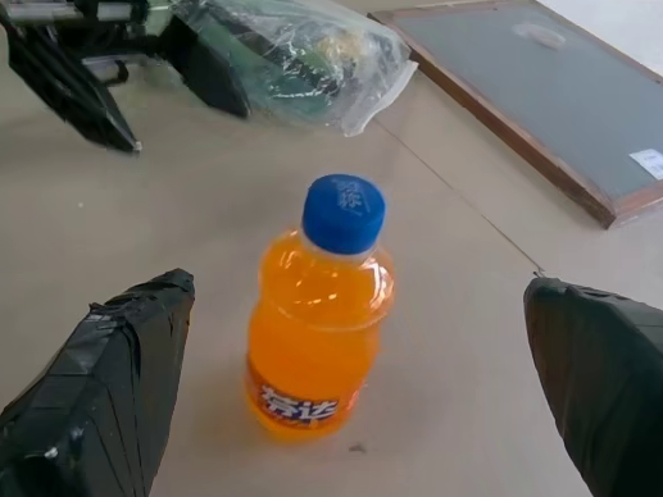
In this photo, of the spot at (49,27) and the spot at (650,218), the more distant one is the spot at (650,218).
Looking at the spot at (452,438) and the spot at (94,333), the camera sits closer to the spot at (94,333).
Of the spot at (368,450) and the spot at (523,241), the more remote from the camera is the spot at (523,241).
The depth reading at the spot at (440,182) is 428mm.
